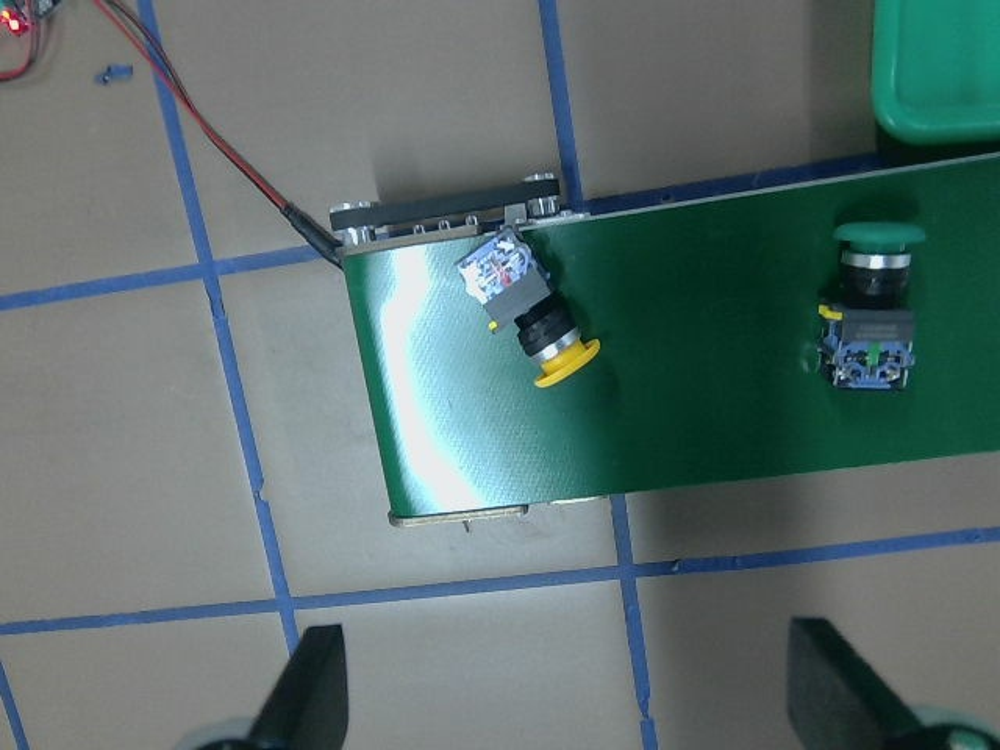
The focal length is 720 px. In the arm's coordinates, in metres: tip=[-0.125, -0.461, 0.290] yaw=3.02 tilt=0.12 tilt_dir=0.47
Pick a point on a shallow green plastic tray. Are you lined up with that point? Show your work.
Shallow green plastic tray: at (935, 50)
Where the gripper would land: (571, 408)
Offset right in the picture ≈ 0.200 m
Offset up in the picture ≈ 0.187 m
Picture right, in the arm's axes = (cos(yaw), sin(yaw)) = (cos(3.02), sin(3.02)) = (-0.993, 0.121)
Picture up, in the arm's axes = (-sin(yaw), cos(yaw)) = (-0.121, -0.993)
Move = offset right × picture right + offset up × picture up = 0.200 × (-0.993, 0.121) + 0.187 × (-0.121, -0.993) = (-0.221, -0.161) m
Target = tip + move = (-0.125, -0.461) + (-0.221, -0.161) = (-0.346, -0.622) m
Length of the move = √((-0.221)² + (-0.161)²) = 0.273 m
Lined up (within 0.02 m)? 0.273 ≥ 0.02, so no
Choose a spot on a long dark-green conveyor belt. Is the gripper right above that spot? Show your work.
Long dark-green conveyor belt: at (703, 389)
Where the gripper would land: (571, 408)
Offset right in the picture ≈ 0.069 m
Offset up in the picture ≈ 0.009 m
Picture right, in the arm's axes = (cos(yaw), sin(yaw)) = (cos(3.02), sin(3.02)) = (-0.993, 0.121)
Picture up, in the arm's axes = (-sin(yaw), cos(yaw)) = (-0.121, -0.993)
Move = offset right × picture right + offset up × picture up = 0.069 × (-0.993, 0.121) + 0.009 × (-0.121, -0.993) = (-0.070, -0.001) m
Target = tip + move = (-0.125, -0.461) + (-0.070, -0.001) = (-0.195, -0.462) m
Length of the move = √((-0.070)² + (-0.001)²) = 0.070 m
Lined up (within 0.02 m)? 0.070 ≥ 0.02, so no
